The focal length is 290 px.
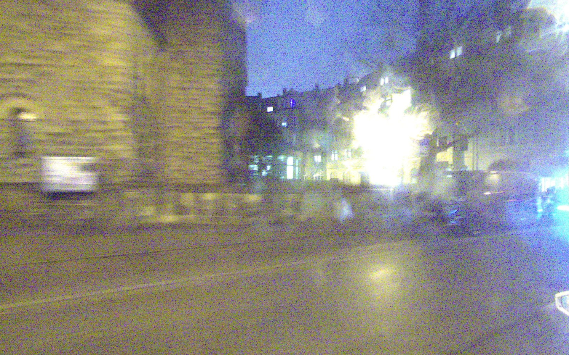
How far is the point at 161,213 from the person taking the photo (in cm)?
892

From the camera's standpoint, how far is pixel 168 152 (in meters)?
12.1

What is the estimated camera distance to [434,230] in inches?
333

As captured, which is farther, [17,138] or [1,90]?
[17,138]

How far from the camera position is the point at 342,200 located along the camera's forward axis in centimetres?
1102

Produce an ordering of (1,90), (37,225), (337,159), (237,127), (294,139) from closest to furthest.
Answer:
(37,225) < (1,90) < (237,127) < (337,159) < (294,139)

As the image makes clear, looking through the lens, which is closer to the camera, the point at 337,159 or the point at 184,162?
the point at 184,162

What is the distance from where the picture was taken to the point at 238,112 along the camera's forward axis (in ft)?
56.5

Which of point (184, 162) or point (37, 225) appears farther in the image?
point (184, 162)

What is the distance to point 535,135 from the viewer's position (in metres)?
28.2

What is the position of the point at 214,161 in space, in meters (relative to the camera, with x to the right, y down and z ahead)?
(-3.02, -0.73, 12.25)

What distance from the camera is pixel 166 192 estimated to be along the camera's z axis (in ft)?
29.3

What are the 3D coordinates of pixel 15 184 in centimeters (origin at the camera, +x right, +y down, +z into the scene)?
(-799, 14, 859)

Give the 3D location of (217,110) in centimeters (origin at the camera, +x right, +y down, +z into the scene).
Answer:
(-291, -282, 1238)

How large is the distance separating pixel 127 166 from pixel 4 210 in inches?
138

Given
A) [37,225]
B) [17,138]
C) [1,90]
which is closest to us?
[37,225]

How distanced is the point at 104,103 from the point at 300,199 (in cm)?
683

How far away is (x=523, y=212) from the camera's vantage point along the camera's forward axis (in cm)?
976

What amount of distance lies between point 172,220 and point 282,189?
142 inches

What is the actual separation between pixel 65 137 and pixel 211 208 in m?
4.76

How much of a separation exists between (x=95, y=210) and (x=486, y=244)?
1058cm

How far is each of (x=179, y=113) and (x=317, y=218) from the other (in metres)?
7.07

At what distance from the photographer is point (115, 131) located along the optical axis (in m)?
8.93
